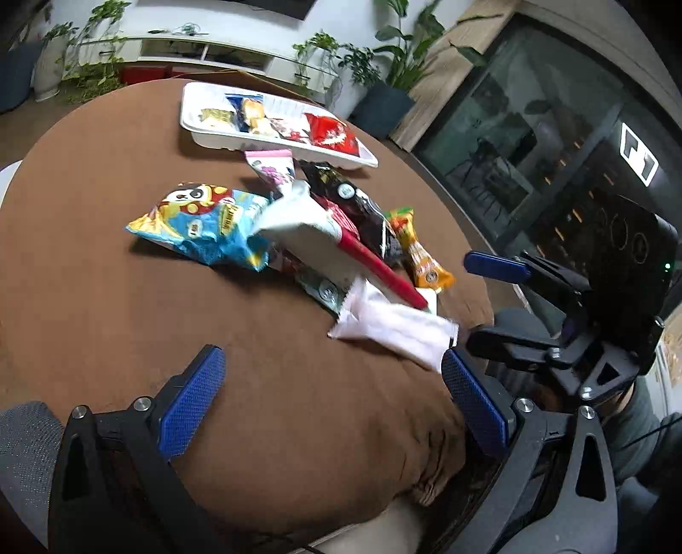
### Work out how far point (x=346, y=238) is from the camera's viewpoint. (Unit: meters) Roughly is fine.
0.16 meters

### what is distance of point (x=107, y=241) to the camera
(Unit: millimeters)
123 millimeters

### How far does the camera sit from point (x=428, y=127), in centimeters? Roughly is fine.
230 centimeters

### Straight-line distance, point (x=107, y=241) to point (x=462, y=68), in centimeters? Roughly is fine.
290 centimeters

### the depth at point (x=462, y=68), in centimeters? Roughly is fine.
174 centimeters

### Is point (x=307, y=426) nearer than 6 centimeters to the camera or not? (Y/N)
N

